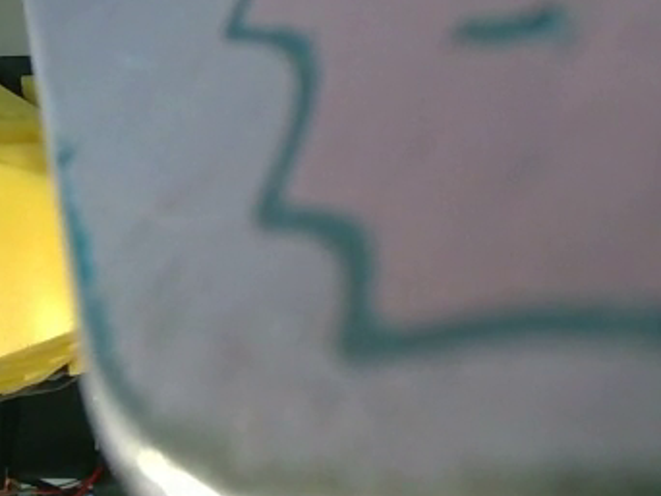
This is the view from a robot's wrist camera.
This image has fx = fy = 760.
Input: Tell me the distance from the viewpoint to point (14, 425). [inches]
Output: approximately 17.4 inches
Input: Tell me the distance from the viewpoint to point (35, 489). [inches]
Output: approximately 18.1 inches
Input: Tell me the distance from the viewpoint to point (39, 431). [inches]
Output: approximately 17.7 inches
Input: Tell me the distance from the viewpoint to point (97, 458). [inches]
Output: approximately 18.4 inches
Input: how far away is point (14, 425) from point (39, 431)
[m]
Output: approximately 0.016 metres
